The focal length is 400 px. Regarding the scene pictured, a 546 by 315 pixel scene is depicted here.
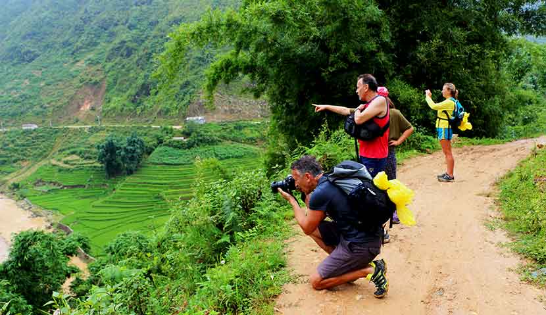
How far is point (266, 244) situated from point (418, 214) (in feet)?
6.82

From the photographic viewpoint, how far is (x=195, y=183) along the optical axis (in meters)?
6.01

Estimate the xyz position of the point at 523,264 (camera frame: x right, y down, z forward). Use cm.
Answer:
(222, 94, 353)

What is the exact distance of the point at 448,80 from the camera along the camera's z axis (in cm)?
1029

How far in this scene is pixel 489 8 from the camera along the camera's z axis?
34.1ft

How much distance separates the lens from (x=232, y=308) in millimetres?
3209

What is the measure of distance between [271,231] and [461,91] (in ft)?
25.5

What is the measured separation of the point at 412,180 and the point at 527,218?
246 cm

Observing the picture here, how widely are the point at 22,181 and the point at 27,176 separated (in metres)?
1.63

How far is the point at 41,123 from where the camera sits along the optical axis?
67.2m

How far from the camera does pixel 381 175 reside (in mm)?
2893

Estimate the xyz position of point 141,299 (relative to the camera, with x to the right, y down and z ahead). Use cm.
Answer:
(-128, 138, 388)

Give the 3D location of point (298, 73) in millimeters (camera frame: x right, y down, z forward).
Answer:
(650, -2144, 10211)

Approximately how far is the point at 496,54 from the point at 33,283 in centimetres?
1637

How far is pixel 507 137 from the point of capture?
475 inches

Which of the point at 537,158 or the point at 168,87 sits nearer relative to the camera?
the point at 537,158

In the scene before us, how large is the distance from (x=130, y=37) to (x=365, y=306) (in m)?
81.7

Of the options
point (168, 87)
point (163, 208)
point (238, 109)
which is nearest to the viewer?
point (168, 87)

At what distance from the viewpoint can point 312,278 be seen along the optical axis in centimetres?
326

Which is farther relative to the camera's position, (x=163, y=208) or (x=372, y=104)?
(x=163, y=208)

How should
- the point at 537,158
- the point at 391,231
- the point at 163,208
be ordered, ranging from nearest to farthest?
the point at 391,231
the point at 537,158
the point at 163,208

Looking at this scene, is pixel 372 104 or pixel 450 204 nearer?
pixel 372 104

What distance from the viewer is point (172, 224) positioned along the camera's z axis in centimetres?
573
